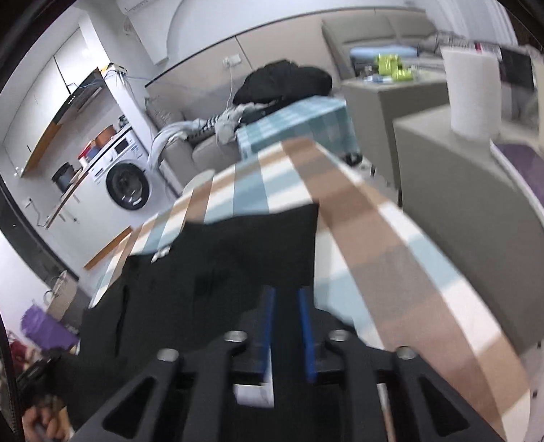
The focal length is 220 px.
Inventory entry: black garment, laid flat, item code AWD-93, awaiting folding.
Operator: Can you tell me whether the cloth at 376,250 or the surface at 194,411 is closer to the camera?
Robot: the surface at 194,411
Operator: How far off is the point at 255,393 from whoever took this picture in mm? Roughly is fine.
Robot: approx. 135 millimetres
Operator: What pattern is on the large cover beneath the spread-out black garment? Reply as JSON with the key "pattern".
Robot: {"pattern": "stripes"}
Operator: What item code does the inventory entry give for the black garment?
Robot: The item code given for the black garment is AWD-93.
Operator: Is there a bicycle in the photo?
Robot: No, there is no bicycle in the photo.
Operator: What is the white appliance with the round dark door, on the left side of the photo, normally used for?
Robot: Washing clothes
